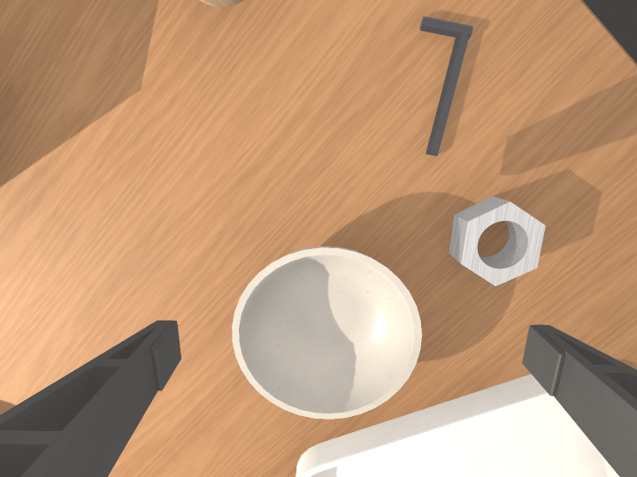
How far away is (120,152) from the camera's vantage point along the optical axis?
0.166 m

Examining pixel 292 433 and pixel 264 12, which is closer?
pixel 264 12

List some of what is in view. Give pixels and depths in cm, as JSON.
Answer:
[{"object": "bowl", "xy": [326, 333], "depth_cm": 18.1}, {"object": "hex key", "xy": [451, 73], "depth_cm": 14.9}, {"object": "nut", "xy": [516, 246], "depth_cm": 16.2}]

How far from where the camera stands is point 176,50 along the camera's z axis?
155 mm

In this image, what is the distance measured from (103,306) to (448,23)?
0.204 metres

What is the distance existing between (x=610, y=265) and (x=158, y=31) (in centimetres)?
22.8

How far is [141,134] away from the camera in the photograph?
0.164 metres

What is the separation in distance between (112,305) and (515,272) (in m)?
0.191

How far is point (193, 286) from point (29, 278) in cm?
8.3

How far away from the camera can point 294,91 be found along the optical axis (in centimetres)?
15.7

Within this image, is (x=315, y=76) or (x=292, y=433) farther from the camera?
(x=292, y=433)

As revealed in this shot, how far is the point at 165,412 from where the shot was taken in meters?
0.200

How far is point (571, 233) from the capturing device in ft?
0.553

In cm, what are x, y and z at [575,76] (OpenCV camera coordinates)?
(10.7, -6.8, 15.2)

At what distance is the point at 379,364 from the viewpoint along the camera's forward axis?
0.172m

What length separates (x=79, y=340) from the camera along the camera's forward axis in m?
0.191

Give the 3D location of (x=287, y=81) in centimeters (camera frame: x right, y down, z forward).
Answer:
(-1.3, -6.7, 15.6)

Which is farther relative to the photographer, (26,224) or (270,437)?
(270,437)
